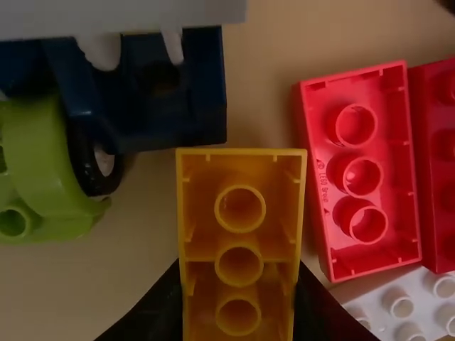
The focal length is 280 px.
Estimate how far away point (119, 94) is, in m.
0.063
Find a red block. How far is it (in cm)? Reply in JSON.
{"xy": [362, 171], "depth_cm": 9.1}
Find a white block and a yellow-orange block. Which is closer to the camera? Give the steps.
White block: at (397, 307), depth ~ 9.8 cm
Yellow-orange block: at (239, 237), depth ~ 7.6 cm
Depths: 7.6 < 9.8
Answer: yellow-orange block
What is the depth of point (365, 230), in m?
0.094
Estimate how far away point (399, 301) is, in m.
0.097
